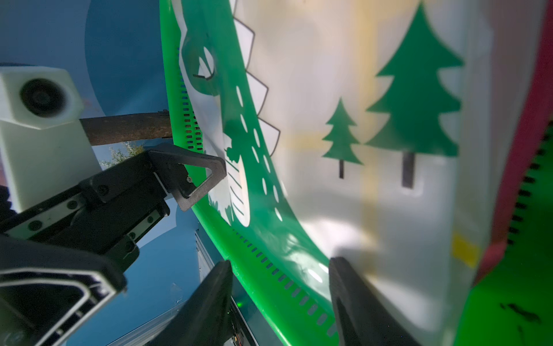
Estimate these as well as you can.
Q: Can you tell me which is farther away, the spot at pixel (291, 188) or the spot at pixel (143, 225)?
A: the spot at pixel (143, 225)
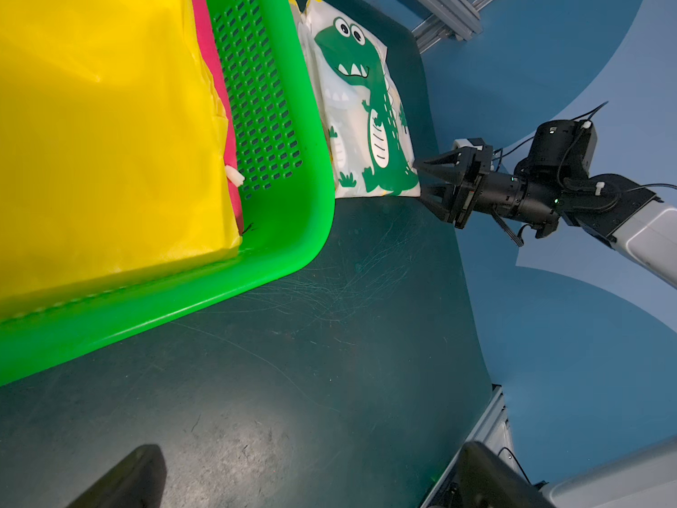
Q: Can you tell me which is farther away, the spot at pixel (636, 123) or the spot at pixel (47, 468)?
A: the spot at pixel (636, 123)
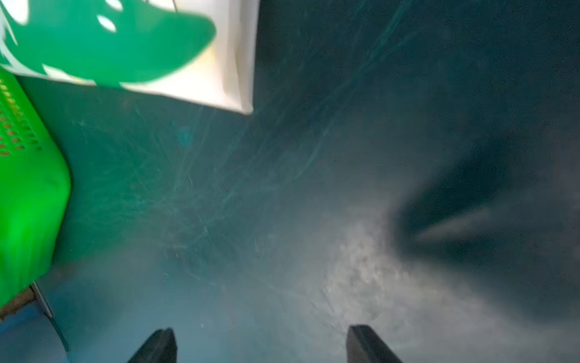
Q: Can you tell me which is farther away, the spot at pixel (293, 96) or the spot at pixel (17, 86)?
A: the spot at pixel (17, 86)
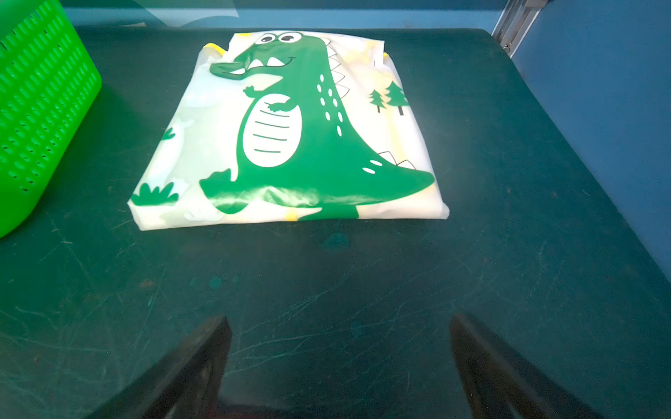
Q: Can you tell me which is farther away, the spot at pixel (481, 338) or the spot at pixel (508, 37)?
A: the spot at pixel (508, 37)
